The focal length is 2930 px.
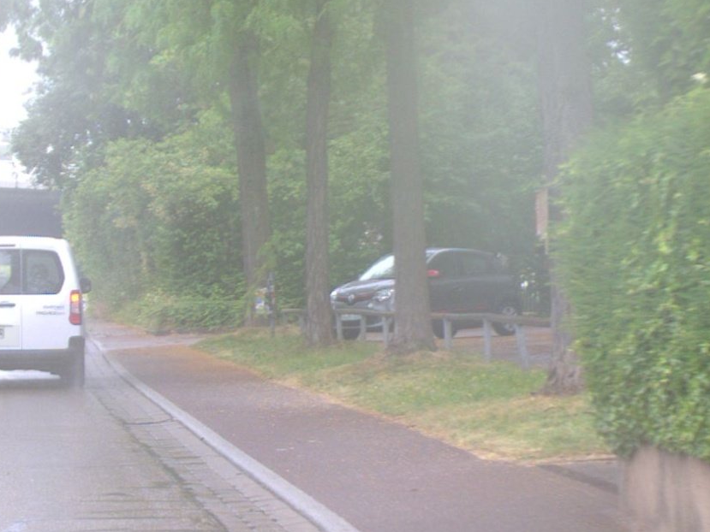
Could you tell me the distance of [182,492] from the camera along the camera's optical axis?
61.4 feet

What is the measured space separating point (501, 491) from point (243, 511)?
155 cm

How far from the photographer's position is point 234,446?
23.4 meters

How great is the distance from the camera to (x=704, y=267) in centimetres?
1254

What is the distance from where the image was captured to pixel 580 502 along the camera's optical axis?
16379 millimetres

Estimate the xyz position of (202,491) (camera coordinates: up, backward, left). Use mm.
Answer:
(-1435, -18719, 974)

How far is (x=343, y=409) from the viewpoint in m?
27.2

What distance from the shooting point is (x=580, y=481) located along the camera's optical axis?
58.3 feet

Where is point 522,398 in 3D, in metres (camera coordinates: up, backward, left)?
(-1.11, -24.79, -1.41)

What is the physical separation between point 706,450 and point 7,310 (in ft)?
70.0

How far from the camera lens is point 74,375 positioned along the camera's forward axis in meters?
34.2

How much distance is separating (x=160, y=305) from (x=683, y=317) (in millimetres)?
54321

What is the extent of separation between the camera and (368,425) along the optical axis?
2477 cm

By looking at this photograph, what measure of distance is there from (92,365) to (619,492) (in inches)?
694

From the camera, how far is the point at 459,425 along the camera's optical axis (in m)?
22.7

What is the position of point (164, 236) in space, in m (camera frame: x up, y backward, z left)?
(0.71, -69.58, 4.51)
